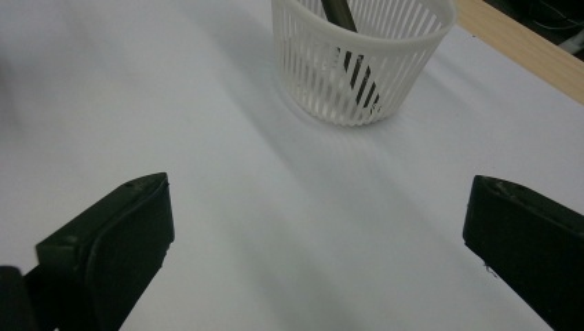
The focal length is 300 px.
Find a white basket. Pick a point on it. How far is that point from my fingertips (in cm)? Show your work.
Where the fingertips would meet: pixel (315, 182), depth ~ 11.2 cm
White basket: pixel (349, 72), depth ~ 19.9 cm
Ahead = object depth - fingertip depth = 19.9 - 11.2 = 8.7 cm
Right of the fingertips ~ 3.0 cm
Down from the fingertips ~ -6.8 cm
Distance = sqrt(ahead**2 + right**2 + down**2) = sqrt(8.7**2 + 3.0**2 + (-6.8)**2) = 11.4 cm
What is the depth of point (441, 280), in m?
0.196
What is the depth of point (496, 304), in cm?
19.0
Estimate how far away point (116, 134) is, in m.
0.247
